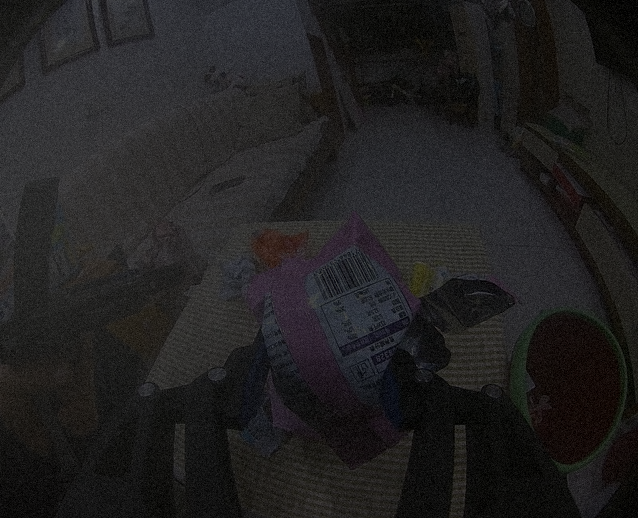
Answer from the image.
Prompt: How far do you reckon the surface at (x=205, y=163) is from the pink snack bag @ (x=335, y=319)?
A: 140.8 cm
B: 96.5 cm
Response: A

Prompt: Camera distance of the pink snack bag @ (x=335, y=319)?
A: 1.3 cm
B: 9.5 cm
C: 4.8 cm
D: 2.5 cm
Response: B

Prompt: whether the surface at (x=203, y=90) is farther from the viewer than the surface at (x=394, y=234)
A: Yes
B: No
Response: A

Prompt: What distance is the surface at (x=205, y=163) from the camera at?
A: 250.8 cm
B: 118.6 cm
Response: B

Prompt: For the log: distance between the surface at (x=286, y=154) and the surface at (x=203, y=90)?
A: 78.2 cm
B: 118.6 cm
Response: B

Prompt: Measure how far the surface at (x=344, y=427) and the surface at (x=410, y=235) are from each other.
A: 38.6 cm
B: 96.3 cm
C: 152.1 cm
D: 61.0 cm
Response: A

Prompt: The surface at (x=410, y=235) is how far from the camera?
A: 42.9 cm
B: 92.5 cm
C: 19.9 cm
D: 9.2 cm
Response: A

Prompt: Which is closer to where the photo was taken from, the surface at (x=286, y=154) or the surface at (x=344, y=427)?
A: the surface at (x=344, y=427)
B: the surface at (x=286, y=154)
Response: A

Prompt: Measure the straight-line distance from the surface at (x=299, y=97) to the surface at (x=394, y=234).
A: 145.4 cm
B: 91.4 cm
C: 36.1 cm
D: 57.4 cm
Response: A

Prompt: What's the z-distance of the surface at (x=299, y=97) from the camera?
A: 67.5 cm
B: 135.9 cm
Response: B

